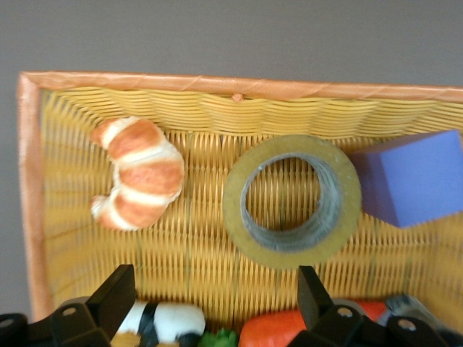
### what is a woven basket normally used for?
it's used for holding and carrying things.

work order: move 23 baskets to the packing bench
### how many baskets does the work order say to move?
23 baskets

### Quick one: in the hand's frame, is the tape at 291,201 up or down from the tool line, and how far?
Around 28mm up, I think.

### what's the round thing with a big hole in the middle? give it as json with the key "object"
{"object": "roll of tape"}

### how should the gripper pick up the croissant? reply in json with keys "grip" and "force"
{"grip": "close the fingers across its middle", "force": "gentle, so it doesn't get squashed"}

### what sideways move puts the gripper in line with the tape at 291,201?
67mm to the right, approximately.

